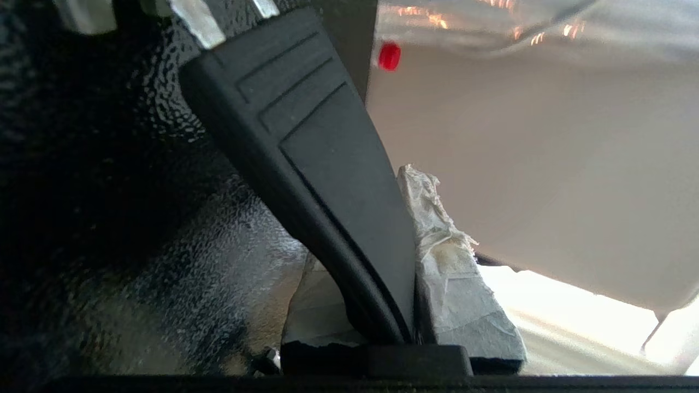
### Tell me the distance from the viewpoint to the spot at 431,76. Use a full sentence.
The spot at 431,76 lies at roughly 21.0 in from the camera.

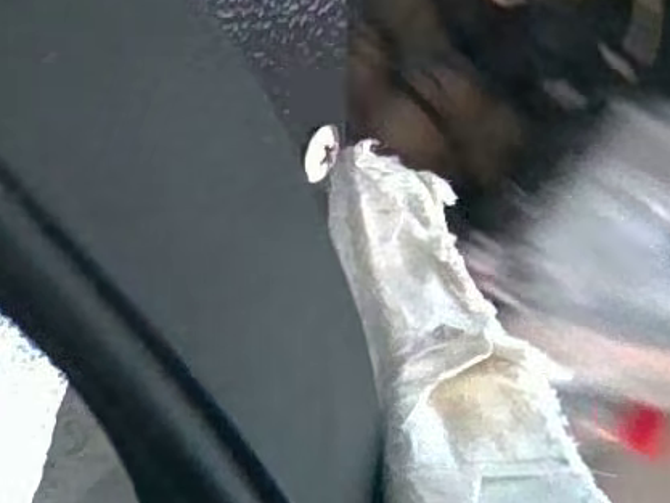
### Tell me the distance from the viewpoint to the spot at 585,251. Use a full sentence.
The spot at 585,251 lies at roughly 24.8 in from the camera.

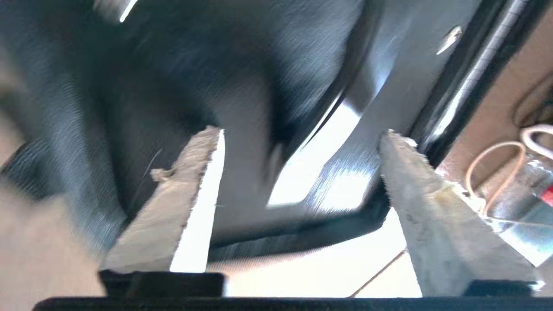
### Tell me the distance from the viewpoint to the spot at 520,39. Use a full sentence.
The spot at 520,39 lies at roughly 14.8 in from the camera.

